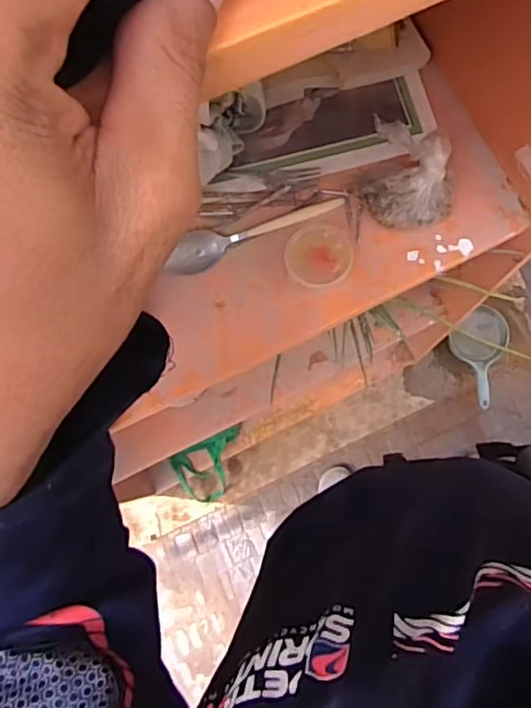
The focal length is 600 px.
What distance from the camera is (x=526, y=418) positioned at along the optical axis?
140.9 cm

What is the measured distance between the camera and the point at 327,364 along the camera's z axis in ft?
3.247

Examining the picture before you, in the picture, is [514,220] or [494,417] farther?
[494,417]

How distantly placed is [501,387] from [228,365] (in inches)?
40.82

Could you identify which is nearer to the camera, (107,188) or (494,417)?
(107,188)

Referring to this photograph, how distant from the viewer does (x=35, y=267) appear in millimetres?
115

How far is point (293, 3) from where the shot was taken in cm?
14.4

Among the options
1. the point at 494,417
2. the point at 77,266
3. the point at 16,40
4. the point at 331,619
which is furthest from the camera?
the point at 494,417

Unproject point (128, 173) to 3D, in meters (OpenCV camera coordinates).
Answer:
(-0.028, -0.038, 0.123)

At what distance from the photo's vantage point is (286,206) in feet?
1.890

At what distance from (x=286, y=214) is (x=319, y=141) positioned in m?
0.085

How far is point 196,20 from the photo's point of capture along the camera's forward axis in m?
0.129

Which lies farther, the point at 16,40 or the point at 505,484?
the point at 505,484

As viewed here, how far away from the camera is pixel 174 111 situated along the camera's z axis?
128mm

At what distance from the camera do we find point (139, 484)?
4.485 feet

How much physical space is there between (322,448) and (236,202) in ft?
3.100

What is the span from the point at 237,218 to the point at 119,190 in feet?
1.521

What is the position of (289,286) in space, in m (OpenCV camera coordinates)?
(0.024, -0.066, 0.564)

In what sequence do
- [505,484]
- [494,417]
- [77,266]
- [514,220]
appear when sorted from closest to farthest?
[77,266], [505,484], [514,220], [494,417]

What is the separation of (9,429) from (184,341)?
0.431 meters

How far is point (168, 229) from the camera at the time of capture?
0.428 feet

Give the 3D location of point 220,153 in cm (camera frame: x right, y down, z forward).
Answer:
(-3.7, -16.9, 48.8)

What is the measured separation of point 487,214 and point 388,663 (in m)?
0.437
